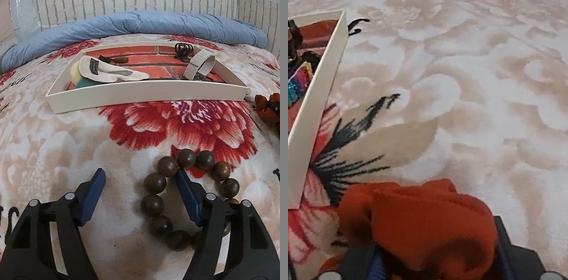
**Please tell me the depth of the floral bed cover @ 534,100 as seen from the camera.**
21.1 centimetres

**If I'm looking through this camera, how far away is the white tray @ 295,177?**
15.0 centimetres

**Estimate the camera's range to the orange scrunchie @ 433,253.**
8.5 centimetres

